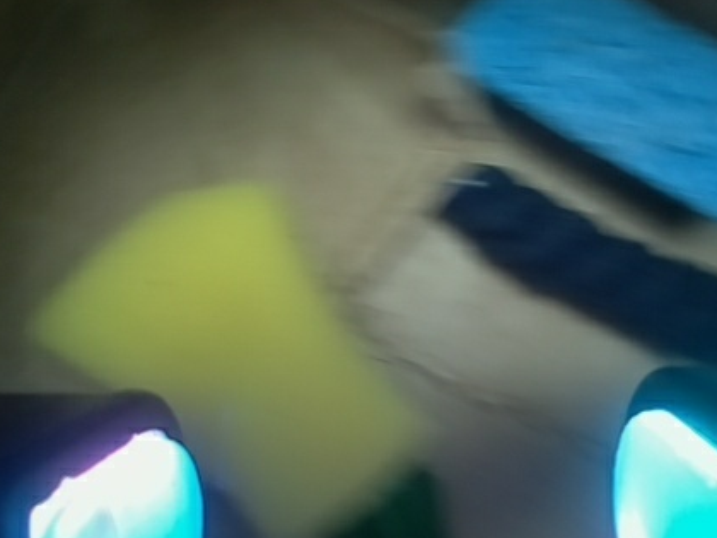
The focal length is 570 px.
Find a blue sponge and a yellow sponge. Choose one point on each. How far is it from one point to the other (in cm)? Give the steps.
Blue sponge: at (618, 77), depth ≈ 9.9 cm
Yellow sponge: at (198, 308), depth ≈ 8.4 cm
Difference across the image ≈ 8.0 cm
Depth difference = 9.9 - 8.4 = 1.5 cm
Straight-line distance = √(difference across the image² + depth difference²) = √(8.0² + 1.5²) = 8.1 cm
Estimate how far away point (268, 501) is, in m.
0.076
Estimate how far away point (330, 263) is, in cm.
11.4
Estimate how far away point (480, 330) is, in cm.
11.5
